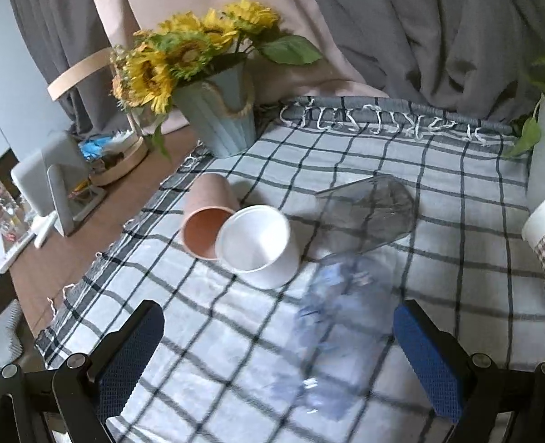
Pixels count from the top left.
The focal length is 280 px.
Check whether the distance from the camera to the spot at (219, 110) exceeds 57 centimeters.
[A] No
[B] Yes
A
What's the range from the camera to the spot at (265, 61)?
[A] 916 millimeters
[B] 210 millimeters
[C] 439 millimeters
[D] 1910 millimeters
C
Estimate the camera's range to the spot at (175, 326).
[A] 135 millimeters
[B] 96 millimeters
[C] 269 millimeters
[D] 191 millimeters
C
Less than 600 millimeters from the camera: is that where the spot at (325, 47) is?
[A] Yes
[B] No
A
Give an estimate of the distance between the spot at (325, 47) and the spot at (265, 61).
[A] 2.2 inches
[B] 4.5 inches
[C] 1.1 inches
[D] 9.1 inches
B
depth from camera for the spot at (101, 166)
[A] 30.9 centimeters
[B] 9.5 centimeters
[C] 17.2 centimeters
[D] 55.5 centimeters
D
